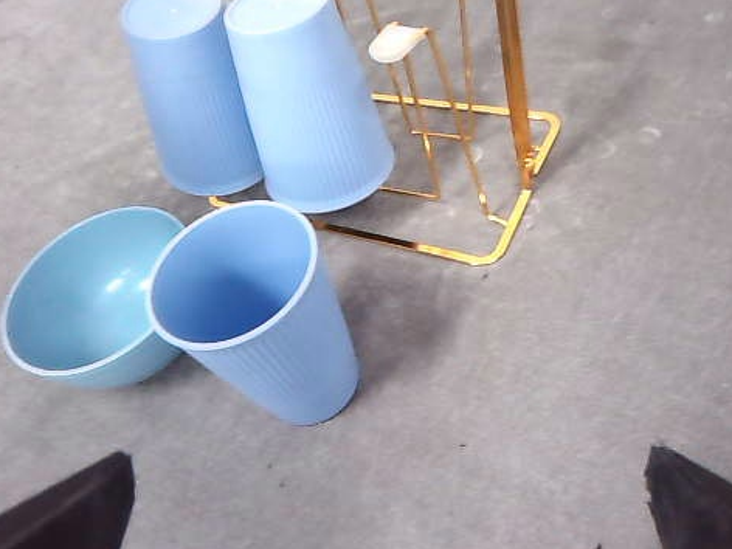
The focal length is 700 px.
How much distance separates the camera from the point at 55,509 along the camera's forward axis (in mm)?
100

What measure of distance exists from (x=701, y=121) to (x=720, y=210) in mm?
72

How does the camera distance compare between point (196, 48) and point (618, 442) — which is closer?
point (618, 442)

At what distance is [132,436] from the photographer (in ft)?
1.349

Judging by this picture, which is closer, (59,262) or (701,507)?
(701,507)

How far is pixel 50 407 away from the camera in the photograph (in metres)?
0.443

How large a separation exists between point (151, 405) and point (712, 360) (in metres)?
0.312

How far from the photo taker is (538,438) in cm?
33.9

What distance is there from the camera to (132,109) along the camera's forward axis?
2.035 feet

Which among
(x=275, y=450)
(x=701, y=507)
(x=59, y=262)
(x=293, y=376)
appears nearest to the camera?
(x=701, y=507)

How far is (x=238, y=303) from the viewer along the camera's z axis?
1.175 feet

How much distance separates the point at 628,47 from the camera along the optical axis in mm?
487

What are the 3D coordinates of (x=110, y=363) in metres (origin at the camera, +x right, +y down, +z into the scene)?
(-0.135, 0.047, 0.374)

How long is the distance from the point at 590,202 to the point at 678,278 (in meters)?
0.074

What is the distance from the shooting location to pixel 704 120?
429 millimetres

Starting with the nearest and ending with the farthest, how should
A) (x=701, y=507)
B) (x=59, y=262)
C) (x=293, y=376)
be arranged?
1. (x=701, y=507)
2. (x=293, y=376)
3. (x=59, y=262)

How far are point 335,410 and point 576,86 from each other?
0.278 metres

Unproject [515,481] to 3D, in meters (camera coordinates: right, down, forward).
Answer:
(0.072, 0.099, 0.329)

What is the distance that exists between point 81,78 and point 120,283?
0.997 ft

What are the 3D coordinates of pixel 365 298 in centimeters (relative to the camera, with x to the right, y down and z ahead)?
(0.0, 1.5, 42.3)

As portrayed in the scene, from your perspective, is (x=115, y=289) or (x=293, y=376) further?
(x=115, y=289)

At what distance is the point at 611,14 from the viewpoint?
513 millimetres

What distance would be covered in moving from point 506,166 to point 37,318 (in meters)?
0.307
